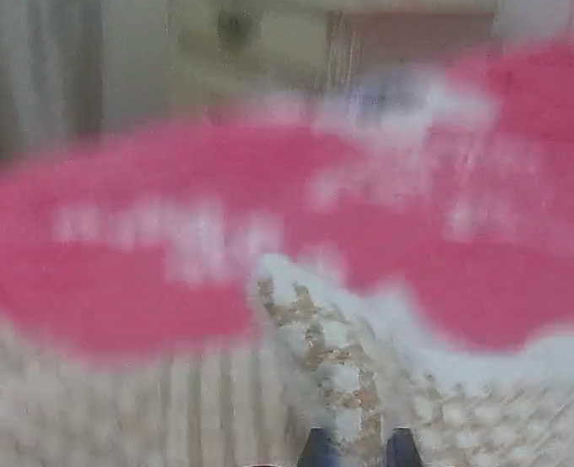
nearer the camera, the spot at <232, 174> or the spot at <65, 287>: spot at <65, 287>
estimated depth of the spot at <393, 111> (metres): 0.573
the spot at <353, 229> z distance from camera (metres): 0.387
the spot at <560, 302> depth (metres): 0.328
more distant: the spot at <122, 263> or the spot at <305, 49>: spot at <305, 49>
